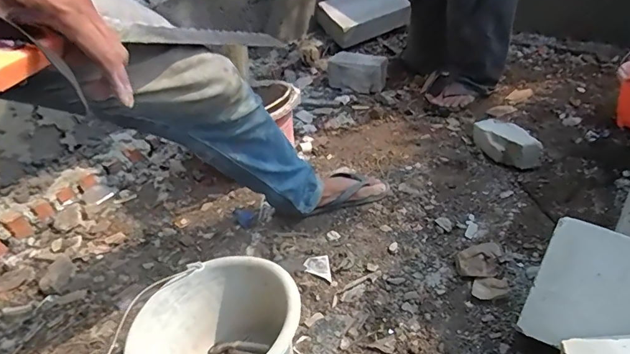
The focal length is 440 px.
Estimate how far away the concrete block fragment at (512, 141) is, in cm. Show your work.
Opposite edges: (472, 134), (543, 154)
Real size ≈ 20.4 cm
Size in pixels = √((543 − 472)² + (154 − 134)²) = 74 px
Distance = focal length × real size / size in pixels = 440 × 20.4 / 74 = 121.3 cm
